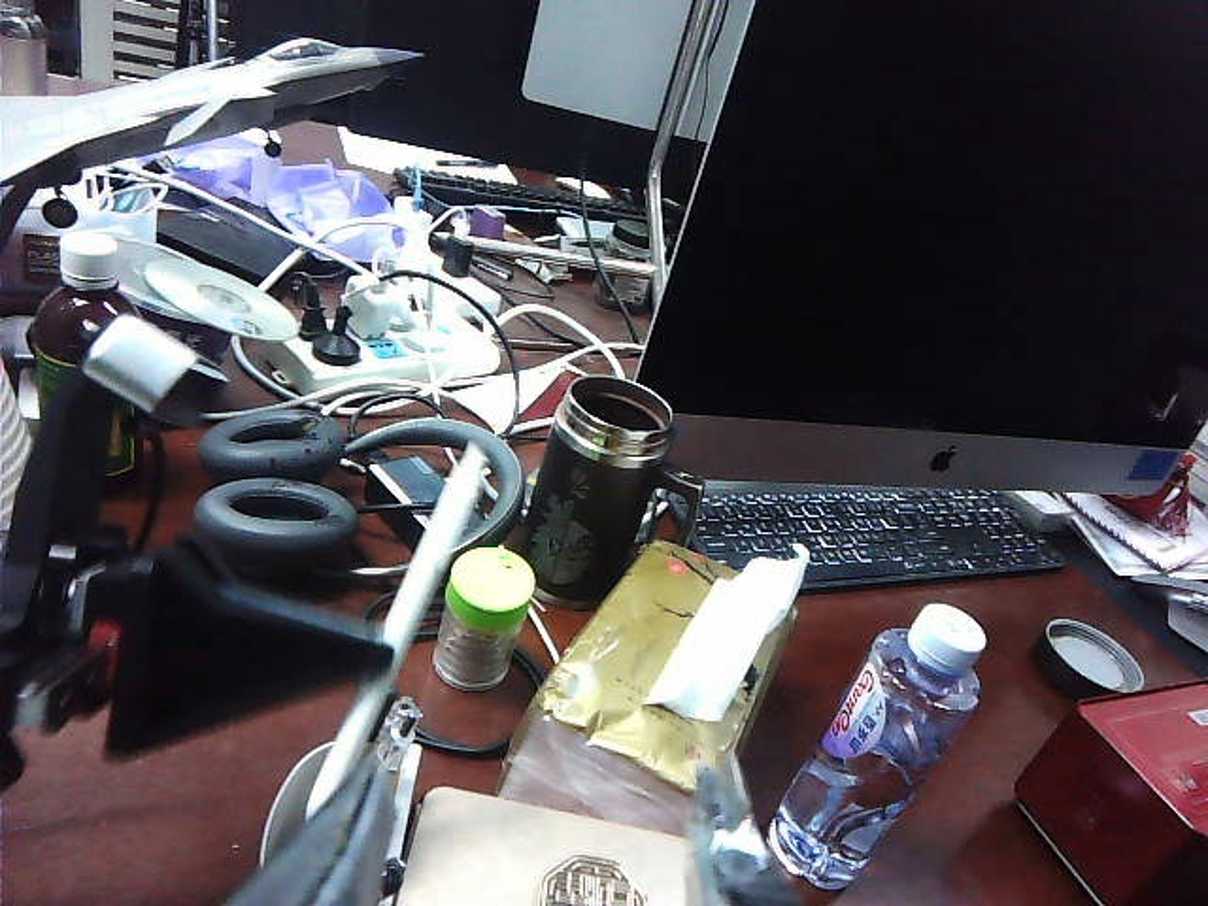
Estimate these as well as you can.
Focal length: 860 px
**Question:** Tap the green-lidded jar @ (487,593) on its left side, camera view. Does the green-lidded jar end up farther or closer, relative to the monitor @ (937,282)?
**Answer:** closer

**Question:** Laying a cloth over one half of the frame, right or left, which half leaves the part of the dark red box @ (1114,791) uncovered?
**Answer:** left

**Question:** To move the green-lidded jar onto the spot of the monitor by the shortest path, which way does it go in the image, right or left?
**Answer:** right

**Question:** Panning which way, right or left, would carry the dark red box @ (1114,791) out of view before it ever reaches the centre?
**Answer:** left

